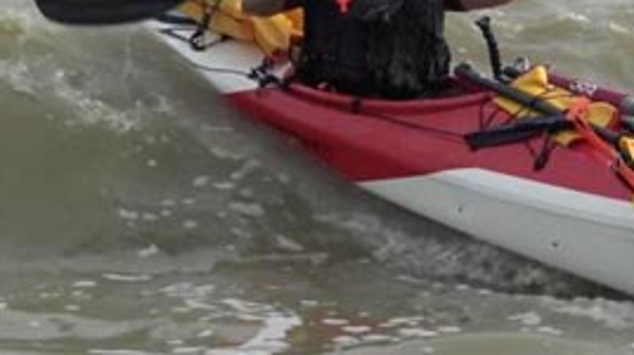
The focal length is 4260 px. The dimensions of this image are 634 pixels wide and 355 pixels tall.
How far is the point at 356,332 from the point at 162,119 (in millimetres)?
3813

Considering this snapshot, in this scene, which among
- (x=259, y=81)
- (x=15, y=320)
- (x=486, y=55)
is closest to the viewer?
(x=15, y=320)

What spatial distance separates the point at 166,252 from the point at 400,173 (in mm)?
854

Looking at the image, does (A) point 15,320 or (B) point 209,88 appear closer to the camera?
(A) point 15,320

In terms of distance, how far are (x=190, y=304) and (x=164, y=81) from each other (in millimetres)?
3685

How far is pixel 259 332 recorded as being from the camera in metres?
12.7

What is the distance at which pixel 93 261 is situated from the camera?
564 inches

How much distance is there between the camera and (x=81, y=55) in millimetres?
17480

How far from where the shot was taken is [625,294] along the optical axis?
13.4 meters

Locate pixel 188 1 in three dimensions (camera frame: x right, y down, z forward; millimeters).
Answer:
(-451, -617, 14932)

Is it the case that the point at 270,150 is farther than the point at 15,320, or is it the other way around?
the point at 270,150

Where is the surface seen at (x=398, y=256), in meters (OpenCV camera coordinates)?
(0.28, 0.27, 14.42)

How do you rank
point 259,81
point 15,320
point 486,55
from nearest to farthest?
1. point 15,320
2. point 259,81
3. point 486,55

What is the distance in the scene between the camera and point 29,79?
55.6ft

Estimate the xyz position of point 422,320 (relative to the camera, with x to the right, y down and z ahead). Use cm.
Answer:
(32, 44, 1303)

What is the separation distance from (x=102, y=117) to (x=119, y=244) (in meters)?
1.89

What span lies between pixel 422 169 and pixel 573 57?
15.9 ft

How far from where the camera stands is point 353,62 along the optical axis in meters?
14.7

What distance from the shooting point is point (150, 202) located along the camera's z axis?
50.6ft

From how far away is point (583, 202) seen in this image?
44.2ft

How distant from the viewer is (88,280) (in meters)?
13.8

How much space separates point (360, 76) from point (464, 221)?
2.68ft

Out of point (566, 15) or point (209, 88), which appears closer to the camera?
point (209, 88)
